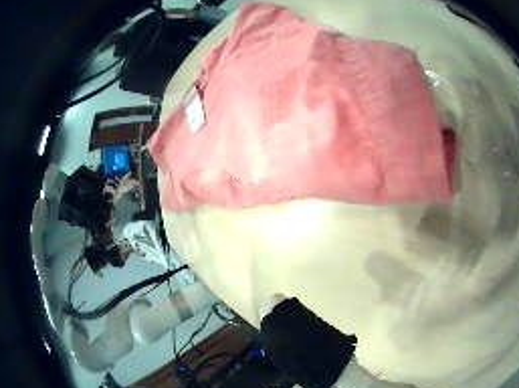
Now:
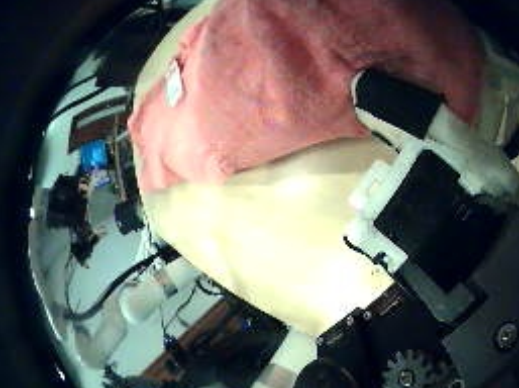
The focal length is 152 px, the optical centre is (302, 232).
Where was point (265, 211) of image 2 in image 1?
[316, 258]
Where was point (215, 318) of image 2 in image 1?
[222, 339]
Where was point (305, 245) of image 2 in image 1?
[359, 297]
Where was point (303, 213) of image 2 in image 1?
[364, 266]
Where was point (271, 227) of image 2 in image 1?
[321, 275]
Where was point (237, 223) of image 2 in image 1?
[277, 264]
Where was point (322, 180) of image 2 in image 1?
[390, 235]
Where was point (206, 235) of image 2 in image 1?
[236, 268]
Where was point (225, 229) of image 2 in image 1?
[261, 267]
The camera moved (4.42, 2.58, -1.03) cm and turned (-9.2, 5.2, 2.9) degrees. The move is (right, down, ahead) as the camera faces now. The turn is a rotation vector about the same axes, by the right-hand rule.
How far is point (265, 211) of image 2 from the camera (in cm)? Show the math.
In image 1: (316, 258)
Lens distortion: small
Without the rotation = (316, 258) rotated by (9.2, -5.2, -2.9) degrees = (303, 233)
Parallax in x = 303 - 265 = 38 px
Pixels from centre = 303 - 302 = 1 px
Depth = (focal length * move right - pixels from centre * move ahead) / parallax = (152 * 4.42 - 1 * (-1.03)) / 38 = (671.84 - (-1.03)) / 38 = 672.87 / 38 = 17.7 cm
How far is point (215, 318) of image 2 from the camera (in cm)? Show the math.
In image 1: (222, 339)
Lens distortion: too large to triangulate
Depth ~ 140.1 cm
